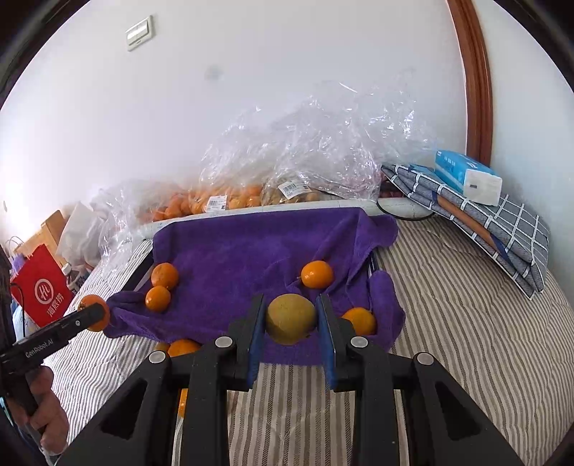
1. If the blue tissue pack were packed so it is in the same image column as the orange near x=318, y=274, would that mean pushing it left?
yes
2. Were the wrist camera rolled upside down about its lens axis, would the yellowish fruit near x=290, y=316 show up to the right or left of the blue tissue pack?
right
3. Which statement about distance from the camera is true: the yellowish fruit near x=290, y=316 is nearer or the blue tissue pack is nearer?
the yellowish fruit is nearer
